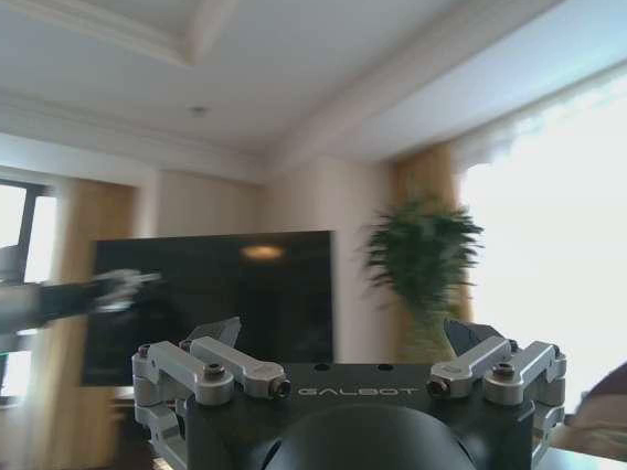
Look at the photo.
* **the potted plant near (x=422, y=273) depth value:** 215 cm
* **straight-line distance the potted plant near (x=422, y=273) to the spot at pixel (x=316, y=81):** 131 cm
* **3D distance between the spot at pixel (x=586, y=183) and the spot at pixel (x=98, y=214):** 338 cm
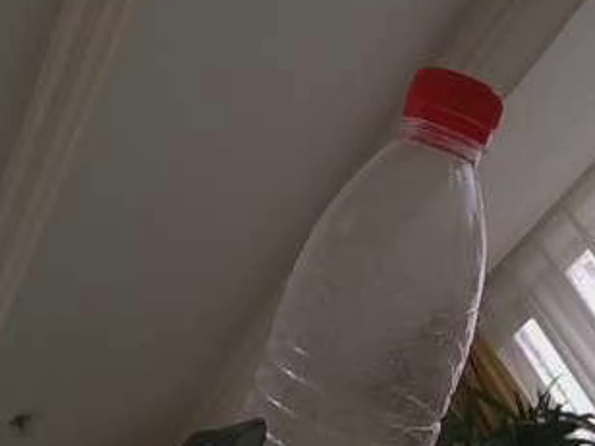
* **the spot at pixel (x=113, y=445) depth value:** 320 cm
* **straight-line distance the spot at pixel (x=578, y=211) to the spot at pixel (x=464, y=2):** 110 cm
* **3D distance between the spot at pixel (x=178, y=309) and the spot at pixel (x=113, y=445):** 90 cm
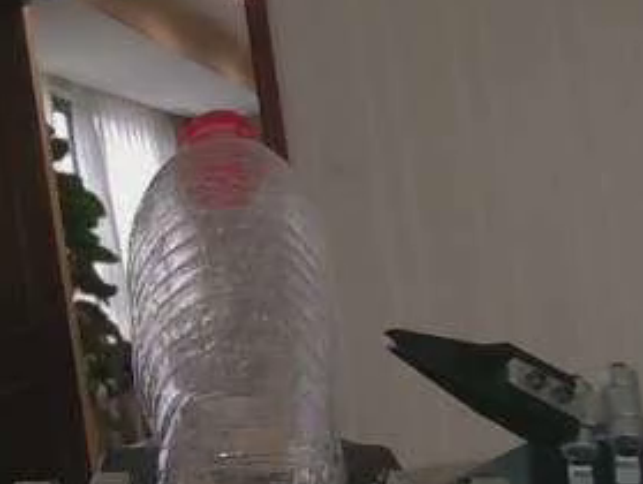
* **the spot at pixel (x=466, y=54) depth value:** 257 cm
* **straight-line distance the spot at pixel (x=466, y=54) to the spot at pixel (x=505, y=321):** 74 cm
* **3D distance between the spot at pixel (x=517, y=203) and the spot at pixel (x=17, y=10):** 169 cm
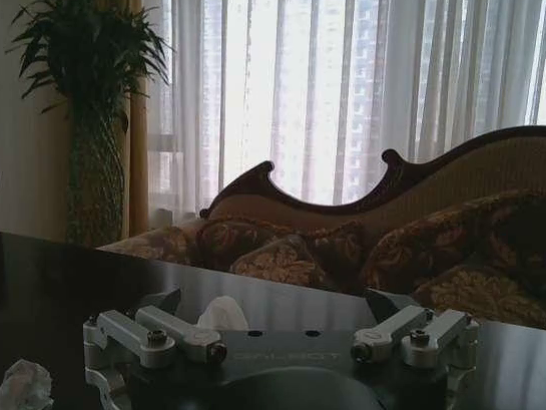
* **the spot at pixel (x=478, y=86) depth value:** 201 cm
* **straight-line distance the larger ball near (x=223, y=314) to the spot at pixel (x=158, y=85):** 260 cm
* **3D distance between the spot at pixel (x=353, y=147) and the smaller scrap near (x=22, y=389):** 213 cm
